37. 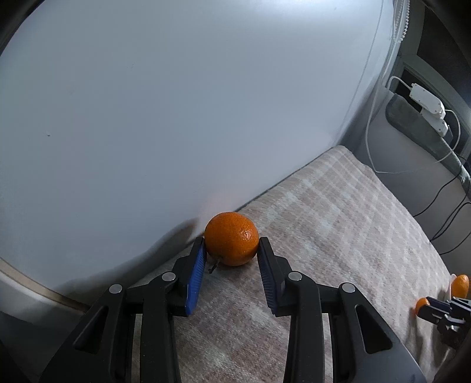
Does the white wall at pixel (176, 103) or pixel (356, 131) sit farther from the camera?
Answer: pixel (356, 131)
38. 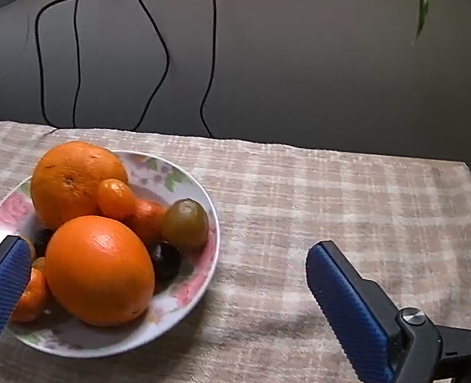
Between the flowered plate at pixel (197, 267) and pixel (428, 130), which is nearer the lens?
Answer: the flowered plate at pixel (197, 267)
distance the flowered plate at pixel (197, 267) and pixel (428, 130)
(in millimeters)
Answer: roughly 417 mm
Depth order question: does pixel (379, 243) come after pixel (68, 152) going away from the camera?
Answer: yes
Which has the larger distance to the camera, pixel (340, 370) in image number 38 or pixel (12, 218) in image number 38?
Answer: pixel (12, 218) in image number 38
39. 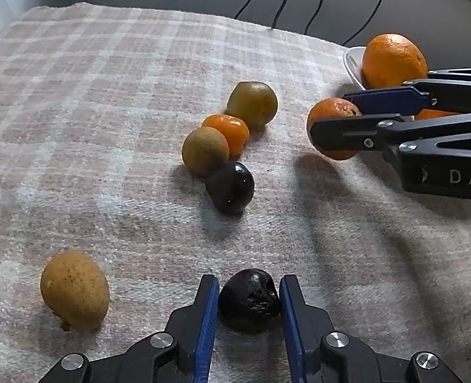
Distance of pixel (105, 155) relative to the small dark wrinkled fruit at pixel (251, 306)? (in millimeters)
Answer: roughly 113 mm
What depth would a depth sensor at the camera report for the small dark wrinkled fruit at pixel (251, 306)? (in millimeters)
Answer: roughly 106 mm
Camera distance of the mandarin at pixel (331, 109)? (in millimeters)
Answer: roughly 165 mm
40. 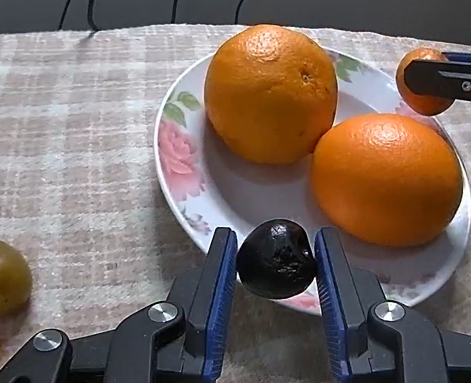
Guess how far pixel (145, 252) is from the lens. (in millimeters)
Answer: roughly 180 mm
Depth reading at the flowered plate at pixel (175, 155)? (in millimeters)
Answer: roughly 178 mm
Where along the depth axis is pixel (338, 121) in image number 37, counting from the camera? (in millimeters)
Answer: roughly 220 mm
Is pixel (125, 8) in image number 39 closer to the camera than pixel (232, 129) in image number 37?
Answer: no
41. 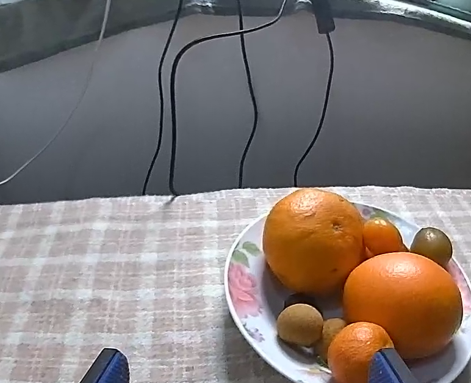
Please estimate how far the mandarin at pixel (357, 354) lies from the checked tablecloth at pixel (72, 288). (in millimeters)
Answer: roughly 207 mm
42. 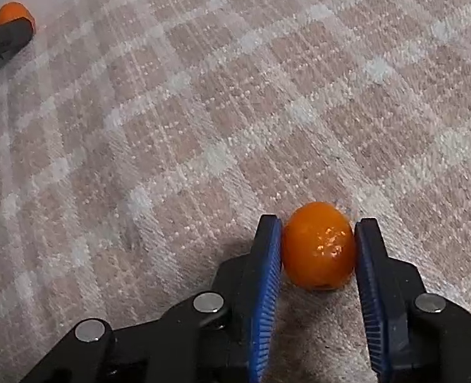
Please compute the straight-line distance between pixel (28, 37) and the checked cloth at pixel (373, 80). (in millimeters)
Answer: roughly 243 mm
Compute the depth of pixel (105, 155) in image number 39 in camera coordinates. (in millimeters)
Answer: roughly 157 mm
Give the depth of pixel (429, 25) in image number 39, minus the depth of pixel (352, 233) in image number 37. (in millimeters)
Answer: 247 mm
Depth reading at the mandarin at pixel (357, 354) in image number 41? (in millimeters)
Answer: roughly 164 mm
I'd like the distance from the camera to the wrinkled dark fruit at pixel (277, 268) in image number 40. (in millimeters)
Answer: roughly 110 mm
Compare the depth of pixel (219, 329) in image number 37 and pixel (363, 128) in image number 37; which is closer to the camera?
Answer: pixel (219, 329) in image number 37
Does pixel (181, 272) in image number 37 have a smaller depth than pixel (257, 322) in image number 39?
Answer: yes
